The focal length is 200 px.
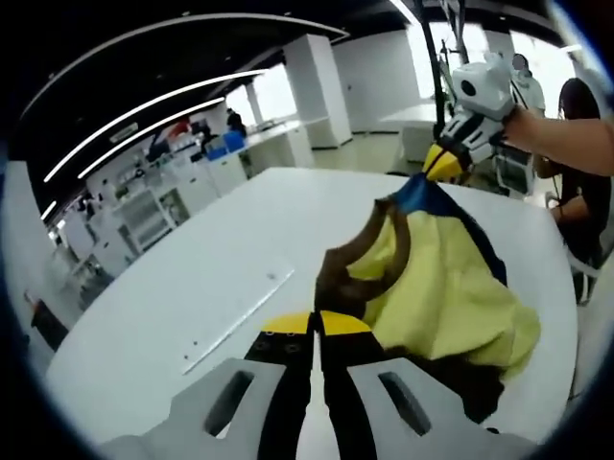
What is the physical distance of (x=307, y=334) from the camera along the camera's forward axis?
8.3cm

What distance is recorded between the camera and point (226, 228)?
575 millimetres

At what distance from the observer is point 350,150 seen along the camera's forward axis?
3590mm

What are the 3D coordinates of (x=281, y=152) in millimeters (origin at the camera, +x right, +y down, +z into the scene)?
(-498, -1099, 2850)

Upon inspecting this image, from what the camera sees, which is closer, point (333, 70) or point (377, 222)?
point (377, 222)

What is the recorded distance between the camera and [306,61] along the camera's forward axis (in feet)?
10.065

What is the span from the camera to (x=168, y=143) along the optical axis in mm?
4257

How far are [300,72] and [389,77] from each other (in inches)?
73.36

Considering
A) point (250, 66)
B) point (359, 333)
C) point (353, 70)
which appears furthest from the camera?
point (250, 66)

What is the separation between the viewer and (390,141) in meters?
3.705

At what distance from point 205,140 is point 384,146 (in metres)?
3.743

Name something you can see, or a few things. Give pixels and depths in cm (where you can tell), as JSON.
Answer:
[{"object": "garment", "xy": [436, 287]}, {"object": "table", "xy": [192, 287], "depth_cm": 38.6}]

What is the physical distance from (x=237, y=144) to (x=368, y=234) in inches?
96.80

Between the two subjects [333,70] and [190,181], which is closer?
[190,181]

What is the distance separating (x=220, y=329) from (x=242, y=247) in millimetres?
224

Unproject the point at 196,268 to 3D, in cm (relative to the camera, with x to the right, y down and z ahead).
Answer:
(-29.8, 10.4, 44.2)

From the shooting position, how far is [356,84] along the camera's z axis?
148.43 inches

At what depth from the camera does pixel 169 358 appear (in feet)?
0.775
